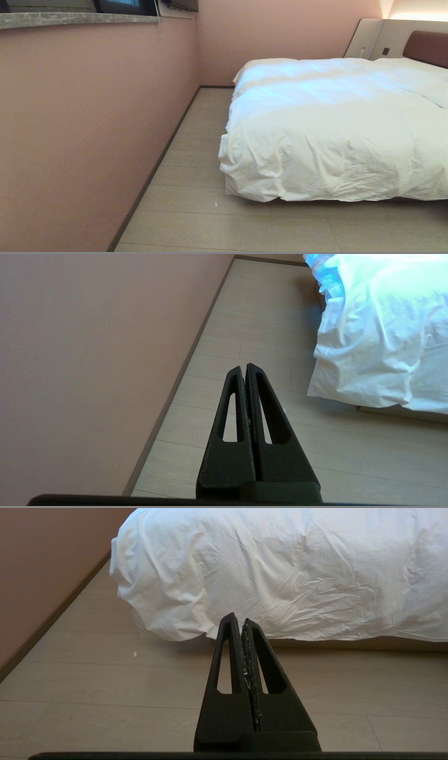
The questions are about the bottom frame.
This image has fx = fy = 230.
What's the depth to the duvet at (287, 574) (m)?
around 0.701 m
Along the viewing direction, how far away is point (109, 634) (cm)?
around 117.2 cm
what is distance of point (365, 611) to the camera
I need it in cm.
around 73.4 cm
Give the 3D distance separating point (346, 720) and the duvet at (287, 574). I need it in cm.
around 57.8 cm
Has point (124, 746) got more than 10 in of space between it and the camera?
yes
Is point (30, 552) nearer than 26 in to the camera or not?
no
